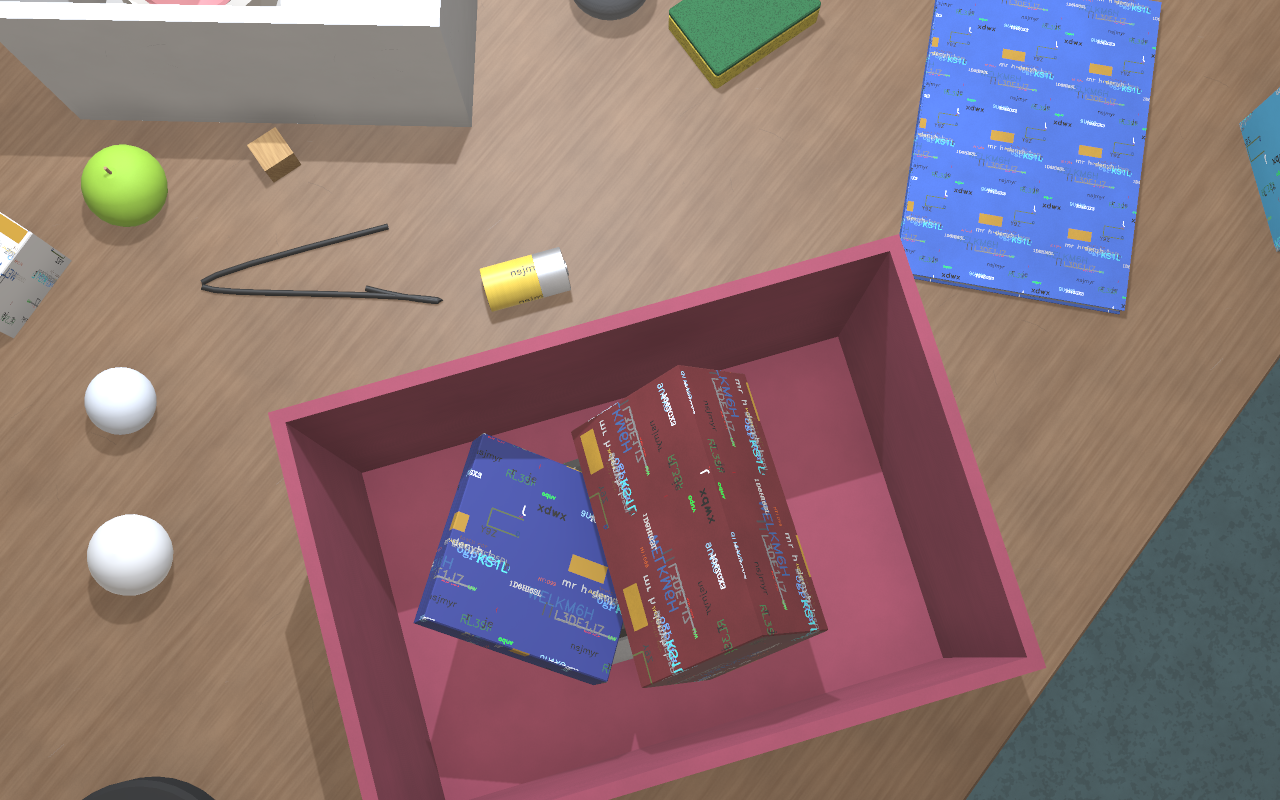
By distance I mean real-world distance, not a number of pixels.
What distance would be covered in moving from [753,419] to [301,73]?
0.41 metres

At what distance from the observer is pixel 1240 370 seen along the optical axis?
3.322 ft

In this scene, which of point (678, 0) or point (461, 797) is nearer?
point (461, 797)

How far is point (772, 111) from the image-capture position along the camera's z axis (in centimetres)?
105.1

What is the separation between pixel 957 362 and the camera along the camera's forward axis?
1014 millimetres

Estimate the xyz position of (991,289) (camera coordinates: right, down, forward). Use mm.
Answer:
(262, -82, 1023)

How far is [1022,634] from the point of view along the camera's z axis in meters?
0.76

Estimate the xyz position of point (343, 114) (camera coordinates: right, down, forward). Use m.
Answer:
(-0.223, -0.215, 1.030)

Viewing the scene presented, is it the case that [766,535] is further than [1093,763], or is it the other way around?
[1093,763]

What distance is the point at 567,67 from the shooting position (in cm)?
105.8

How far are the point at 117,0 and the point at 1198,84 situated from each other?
2.752ft

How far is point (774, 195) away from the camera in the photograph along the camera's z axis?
3.407 ft

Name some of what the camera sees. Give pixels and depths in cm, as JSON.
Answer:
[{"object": "block", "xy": [274, 154], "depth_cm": 101.9}, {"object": "box", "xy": [524, 565], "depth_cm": 85.2}]

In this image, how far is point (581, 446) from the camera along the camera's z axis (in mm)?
864

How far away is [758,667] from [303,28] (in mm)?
532

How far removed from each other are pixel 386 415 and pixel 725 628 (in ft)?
0.80

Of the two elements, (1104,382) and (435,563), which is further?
(1104,382)

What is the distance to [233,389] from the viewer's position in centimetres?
101.2
